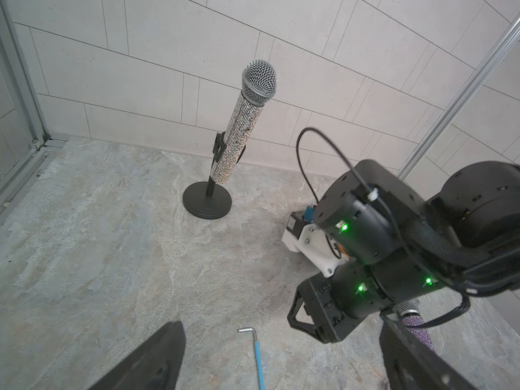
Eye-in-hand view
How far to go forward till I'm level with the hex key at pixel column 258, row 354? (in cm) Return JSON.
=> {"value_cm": 13}
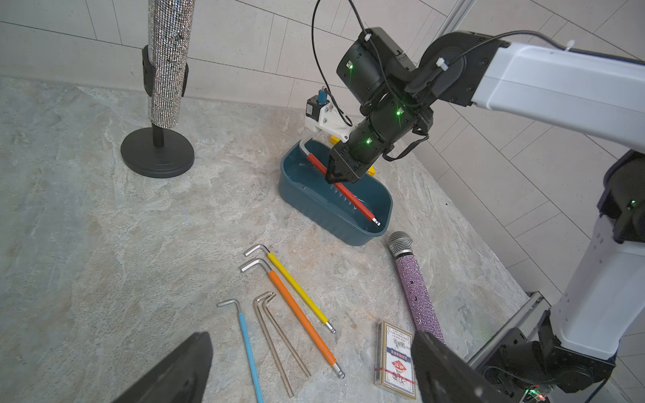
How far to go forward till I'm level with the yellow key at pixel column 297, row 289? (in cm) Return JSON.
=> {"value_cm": 20}
